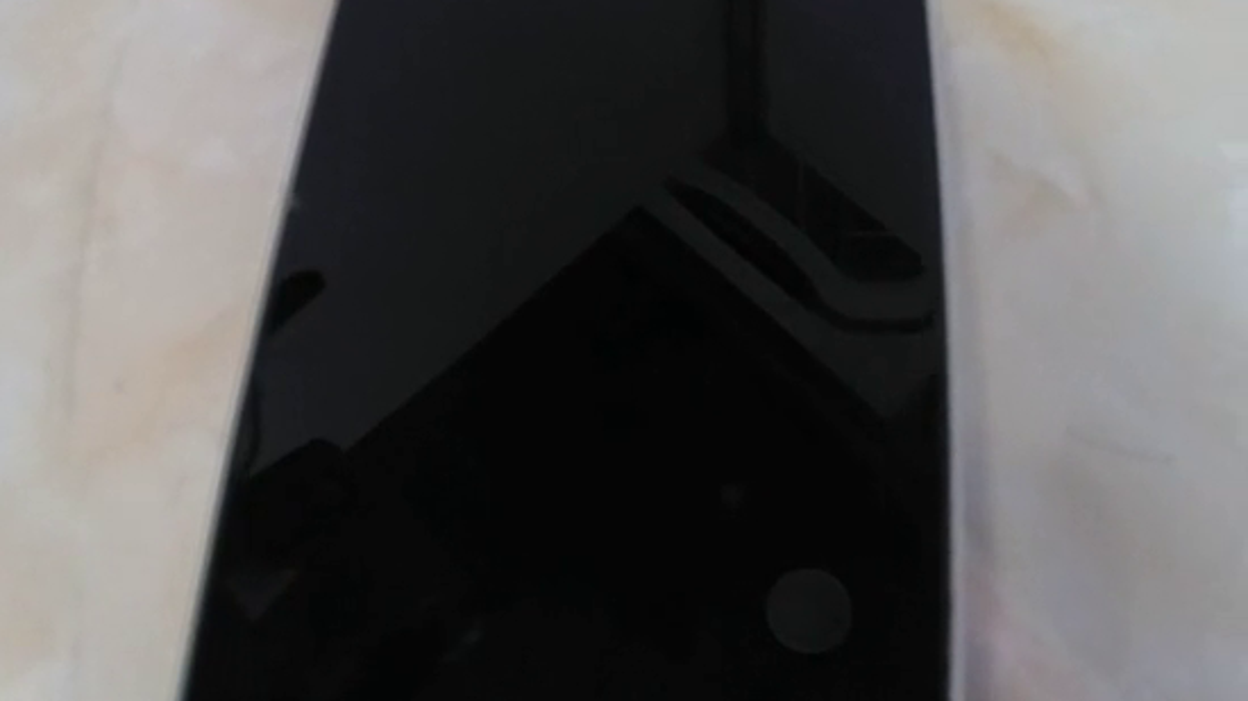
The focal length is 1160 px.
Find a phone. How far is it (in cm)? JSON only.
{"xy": [584, 527], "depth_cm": 10.4}
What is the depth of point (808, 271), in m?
0.115
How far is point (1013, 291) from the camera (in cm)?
12.7
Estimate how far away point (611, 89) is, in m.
0.126
